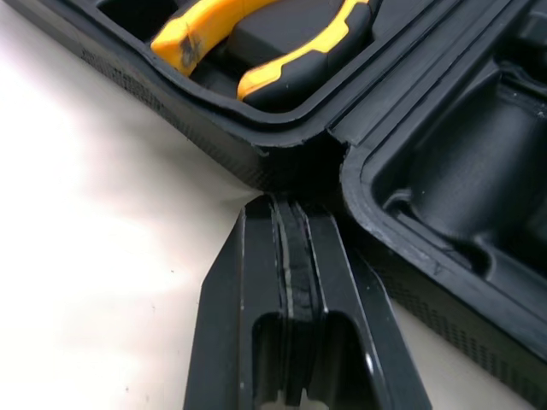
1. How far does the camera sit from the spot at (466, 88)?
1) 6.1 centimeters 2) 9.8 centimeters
2) 9.8 centimeters
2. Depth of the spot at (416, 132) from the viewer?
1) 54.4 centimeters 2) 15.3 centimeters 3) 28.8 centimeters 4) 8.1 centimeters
4) 8.1 centimeters
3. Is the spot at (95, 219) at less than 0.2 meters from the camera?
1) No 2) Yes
2) Yes
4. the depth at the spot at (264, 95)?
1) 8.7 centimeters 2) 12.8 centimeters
1) 8.7 centimeters
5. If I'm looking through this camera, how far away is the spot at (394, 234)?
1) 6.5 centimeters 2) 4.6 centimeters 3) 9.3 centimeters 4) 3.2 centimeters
1) 6.5 centimeters
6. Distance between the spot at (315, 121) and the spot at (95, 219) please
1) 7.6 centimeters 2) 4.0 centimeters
1) 7.6 centimeters
